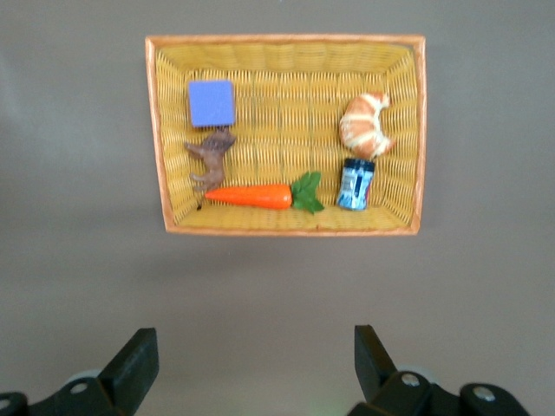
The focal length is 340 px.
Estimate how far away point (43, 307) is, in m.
0.608
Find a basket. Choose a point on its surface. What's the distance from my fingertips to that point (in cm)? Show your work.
Where the fingertips would meet: pixel (257, 331), depth ≈ 16.4 cm
Basket: pixel (296, 81), depth ≈ 53.0 cm
Ahead = object depth − fingertip depth = 53.0 − 16.4 = 36.6 cm
Right of the fingertips ≈ 3.7 cm
Down from the fingertips ≈ -26.2 cm
Total distance = √(ahead² + right² + down²) = √(36.6² + 3.7² + (-26.2)²) = 45.2 cm
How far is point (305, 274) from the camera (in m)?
0.590
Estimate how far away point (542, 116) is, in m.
0.535
